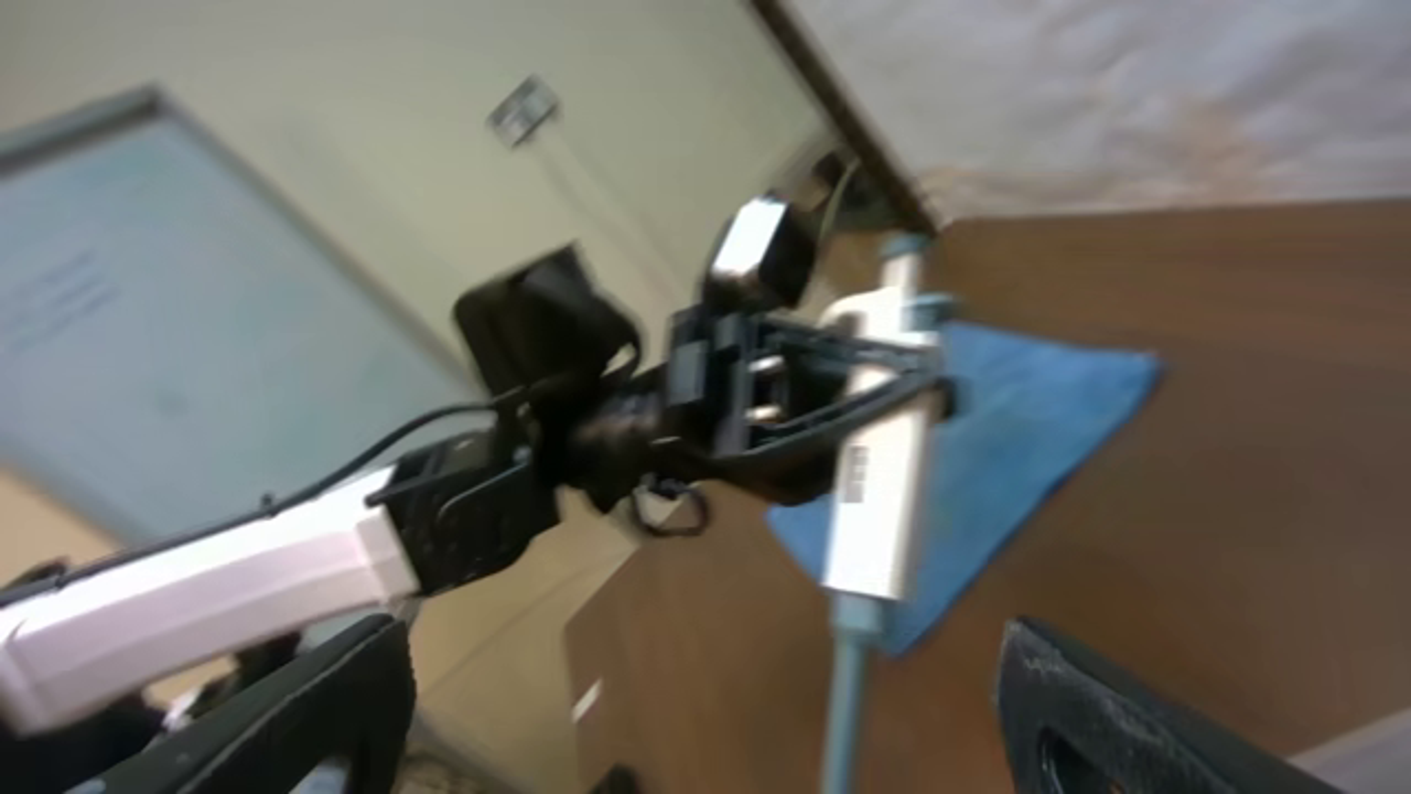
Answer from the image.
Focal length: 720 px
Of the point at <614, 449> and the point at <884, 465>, the point at <614, 449> is higher.
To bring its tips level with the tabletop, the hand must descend 35.2 cm.
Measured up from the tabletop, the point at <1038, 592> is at 0.0 cm.
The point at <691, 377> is 31.8 cm above the tabletop.
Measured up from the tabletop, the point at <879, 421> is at 26.3 cm.
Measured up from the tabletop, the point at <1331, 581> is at 0.0 cm.
